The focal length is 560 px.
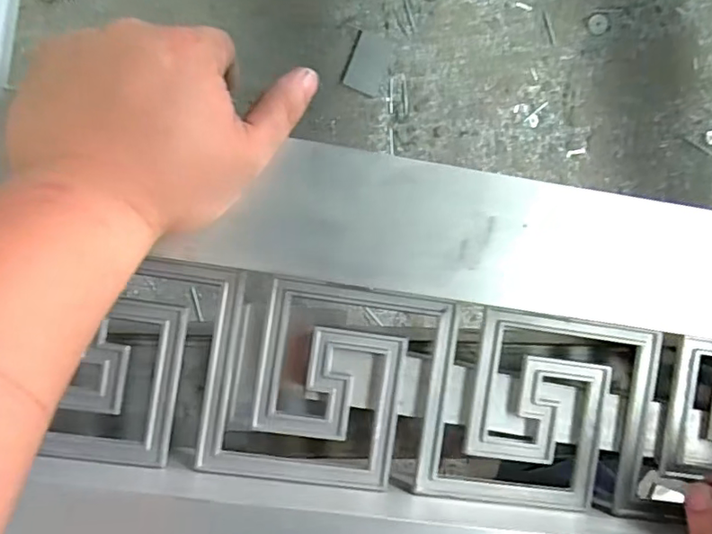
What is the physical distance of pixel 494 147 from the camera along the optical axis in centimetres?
81.3

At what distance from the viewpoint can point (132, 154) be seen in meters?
0.229

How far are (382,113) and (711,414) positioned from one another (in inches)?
22.96

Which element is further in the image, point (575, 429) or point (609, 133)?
point (609, 133)

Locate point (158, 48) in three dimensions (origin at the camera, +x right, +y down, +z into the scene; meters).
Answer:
(-0.084, -0.093, 0.239)

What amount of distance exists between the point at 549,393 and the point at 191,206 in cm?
23.2

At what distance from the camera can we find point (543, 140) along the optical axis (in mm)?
822

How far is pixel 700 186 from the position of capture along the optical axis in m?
0.847

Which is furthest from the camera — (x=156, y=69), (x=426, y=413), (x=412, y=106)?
(x=412, y=106)

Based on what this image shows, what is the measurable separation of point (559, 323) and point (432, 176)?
4.99 inches

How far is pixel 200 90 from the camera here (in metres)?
0.241

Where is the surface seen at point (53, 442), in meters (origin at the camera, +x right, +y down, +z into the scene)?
(-0.161, 0.094, 0.297)

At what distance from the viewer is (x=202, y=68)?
243mm

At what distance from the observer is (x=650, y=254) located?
0.325 metres

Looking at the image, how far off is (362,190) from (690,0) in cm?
82.2

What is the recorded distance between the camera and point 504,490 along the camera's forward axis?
13.33 inches

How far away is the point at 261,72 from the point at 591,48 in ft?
1.599

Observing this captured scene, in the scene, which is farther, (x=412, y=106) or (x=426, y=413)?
(x=412, y=106)

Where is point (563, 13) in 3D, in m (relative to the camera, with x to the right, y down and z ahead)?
(0.306, -0.375, 0.826)

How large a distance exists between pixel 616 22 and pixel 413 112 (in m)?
0.336

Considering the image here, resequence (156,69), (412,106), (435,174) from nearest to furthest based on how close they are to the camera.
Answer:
(156,69) < (435,174) < (412,106)

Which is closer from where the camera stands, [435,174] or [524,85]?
[435,174]

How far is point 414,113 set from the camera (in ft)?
2.649
